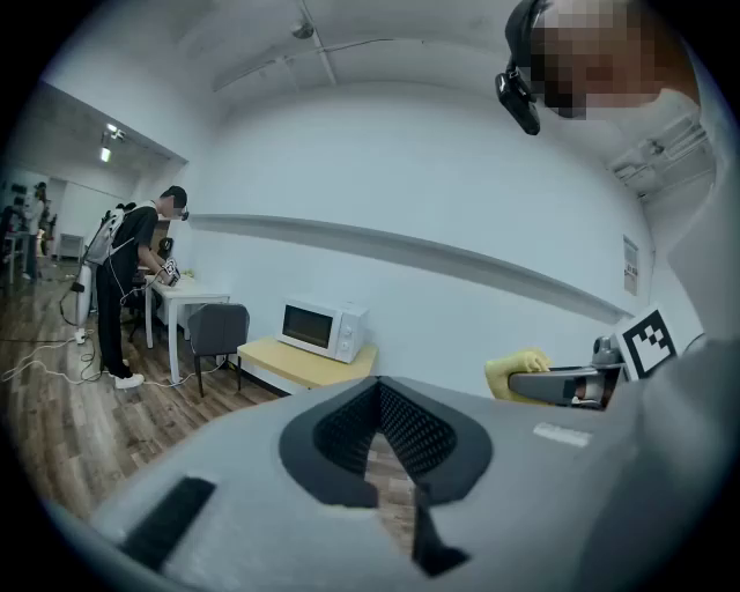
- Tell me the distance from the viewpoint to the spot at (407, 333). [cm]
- Approximately 119.3 cm.
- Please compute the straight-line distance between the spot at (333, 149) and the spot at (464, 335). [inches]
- roughly 67.9 in
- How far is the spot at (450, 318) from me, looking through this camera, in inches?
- 45.3 in from the camera.
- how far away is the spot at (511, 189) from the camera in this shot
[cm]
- Somewhere near 91.4 cm.
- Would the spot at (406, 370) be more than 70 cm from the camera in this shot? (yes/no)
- Yes
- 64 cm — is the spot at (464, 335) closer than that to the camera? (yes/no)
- No
